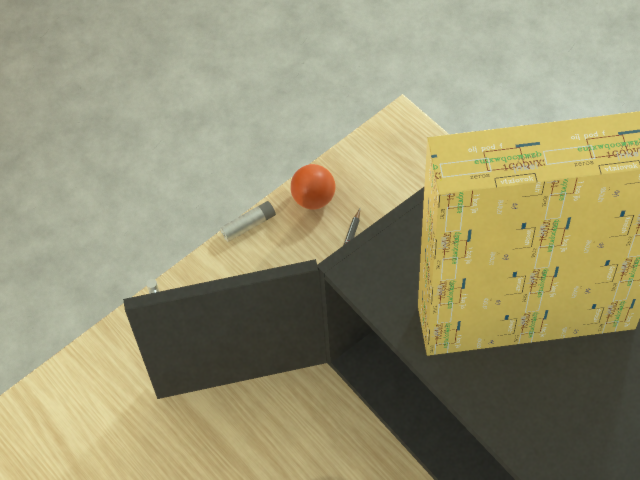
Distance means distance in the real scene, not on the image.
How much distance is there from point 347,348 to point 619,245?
0.467 m

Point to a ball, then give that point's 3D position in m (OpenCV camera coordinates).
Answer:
(312, 186), at (-0.009, -0.066, 1.592)

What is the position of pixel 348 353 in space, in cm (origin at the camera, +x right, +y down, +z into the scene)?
(3.3, 13.3, 151.9)

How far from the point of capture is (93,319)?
2.290m

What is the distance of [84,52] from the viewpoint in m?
2.598

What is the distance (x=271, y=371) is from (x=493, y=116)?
1113 mm

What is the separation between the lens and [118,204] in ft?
7.909

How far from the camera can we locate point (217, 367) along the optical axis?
1.472 metres

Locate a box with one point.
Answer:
[531, 233]

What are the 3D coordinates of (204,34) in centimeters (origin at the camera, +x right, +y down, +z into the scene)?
(-23.3, -41.5, 261.0)

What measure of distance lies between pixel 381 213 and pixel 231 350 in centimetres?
30.1

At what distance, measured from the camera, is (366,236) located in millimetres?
1348

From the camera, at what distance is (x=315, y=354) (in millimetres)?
1498

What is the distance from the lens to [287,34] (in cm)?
260.1

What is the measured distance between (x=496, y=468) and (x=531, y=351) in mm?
220

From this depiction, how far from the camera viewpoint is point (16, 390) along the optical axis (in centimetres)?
152.6

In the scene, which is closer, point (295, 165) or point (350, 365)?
point (350, 365)

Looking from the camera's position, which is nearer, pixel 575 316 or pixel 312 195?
pixel 575 316
